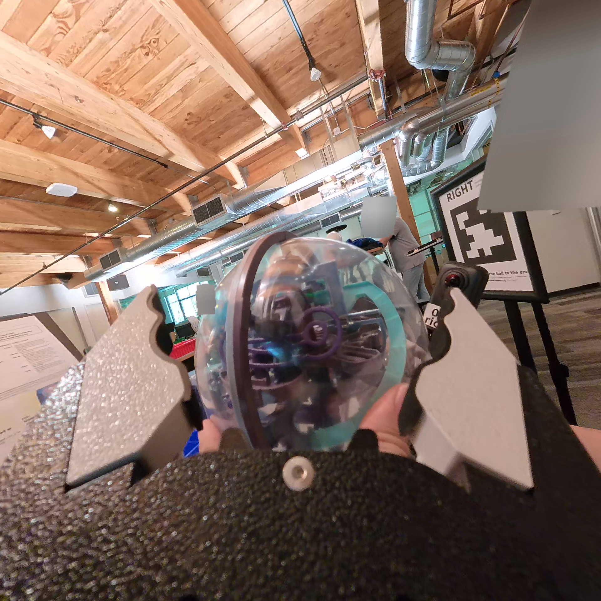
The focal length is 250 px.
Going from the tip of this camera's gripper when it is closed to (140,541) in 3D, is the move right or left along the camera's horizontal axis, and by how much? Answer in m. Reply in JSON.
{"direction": "left", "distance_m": 0.026}

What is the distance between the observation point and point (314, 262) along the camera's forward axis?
0.15m

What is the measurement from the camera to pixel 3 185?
3250 mm

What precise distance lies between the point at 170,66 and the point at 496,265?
331.6 cm

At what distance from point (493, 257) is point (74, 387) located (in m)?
0.72

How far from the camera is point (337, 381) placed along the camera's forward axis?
12.6 centimetres

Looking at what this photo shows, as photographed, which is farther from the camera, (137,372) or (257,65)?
(257,65)

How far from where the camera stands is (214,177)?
12.849 feet

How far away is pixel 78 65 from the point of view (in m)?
2.17

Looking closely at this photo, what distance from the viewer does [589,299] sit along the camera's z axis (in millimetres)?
2832

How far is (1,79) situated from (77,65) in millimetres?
653

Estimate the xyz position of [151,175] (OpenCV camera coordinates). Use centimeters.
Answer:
(-236.3, -198.9, 401.1)

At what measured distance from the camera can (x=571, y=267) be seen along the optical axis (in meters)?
3.09

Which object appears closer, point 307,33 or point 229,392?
point 229,392

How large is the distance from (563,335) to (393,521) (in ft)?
10.41

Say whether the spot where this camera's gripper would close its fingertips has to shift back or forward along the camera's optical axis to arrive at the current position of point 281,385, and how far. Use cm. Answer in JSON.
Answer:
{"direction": "back", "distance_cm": 3.1}

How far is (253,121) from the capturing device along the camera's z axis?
11.494 feet

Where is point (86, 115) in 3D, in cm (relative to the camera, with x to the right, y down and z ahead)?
(-189.2, -163.7, 222.9)

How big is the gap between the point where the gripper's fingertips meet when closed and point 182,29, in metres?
2.67

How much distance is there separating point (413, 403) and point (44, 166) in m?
4.42

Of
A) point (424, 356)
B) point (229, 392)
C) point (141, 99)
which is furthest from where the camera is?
point (141, 99)

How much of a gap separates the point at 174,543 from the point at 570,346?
9.728ft

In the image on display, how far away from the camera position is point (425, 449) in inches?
2.58

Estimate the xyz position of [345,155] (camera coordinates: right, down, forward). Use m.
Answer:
(0.632, -2.031, 3.523)

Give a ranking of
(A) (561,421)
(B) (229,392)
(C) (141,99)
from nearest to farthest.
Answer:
(A) (561,421) → (B) (229,392) → (C) (141,99)

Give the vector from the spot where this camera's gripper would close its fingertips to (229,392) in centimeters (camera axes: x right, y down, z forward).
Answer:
(-3.1, 5.4, -4.3)

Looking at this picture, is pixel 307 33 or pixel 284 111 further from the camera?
pixel 284 111
